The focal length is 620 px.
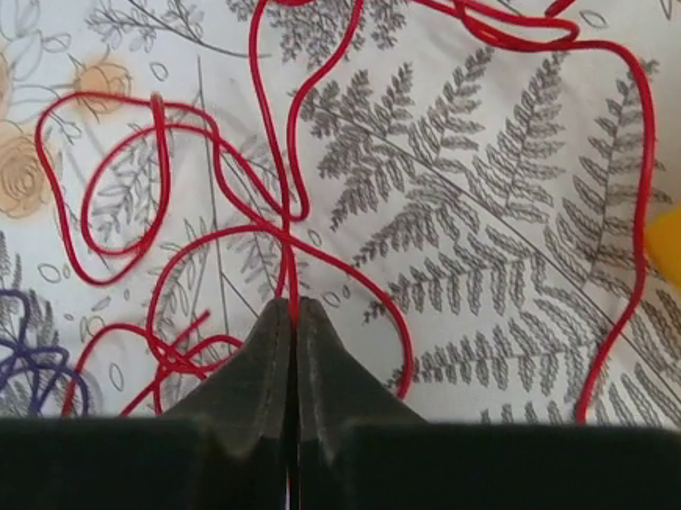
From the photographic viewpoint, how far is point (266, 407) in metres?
0.082

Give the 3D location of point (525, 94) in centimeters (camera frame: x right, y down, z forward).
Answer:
(4.6, -4.0, 15.4)

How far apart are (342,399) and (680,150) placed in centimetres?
10.7

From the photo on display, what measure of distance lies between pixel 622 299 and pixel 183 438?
13.4 centimetres

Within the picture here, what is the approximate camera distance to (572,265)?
0.488 ft

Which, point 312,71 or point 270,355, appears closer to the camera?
point 270,355

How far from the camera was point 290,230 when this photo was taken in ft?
0.545

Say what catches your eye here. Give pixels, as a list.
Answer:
- red wire [270,88]

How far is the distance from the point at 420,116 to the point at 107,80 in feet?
0.320

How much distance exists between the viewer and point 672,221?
4.45 inches

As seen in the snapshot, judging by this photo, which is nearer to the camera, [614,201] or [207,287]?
[614,201]

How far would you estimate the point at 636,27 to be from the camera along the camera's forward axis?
0.149 metres

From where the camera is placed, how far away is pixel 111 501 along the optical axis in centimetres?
3.1

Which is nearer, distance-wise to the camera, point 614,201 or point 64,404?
point 614,201

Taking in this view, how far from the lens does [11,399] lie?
184 millimetres

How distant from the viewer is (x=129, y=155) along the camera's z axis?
18.0 centimetres

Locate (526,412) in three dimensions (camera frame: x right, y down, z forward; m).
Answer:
(0.044, 0.037, 0.149)

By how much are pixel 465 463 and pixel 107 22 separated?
0.629ft
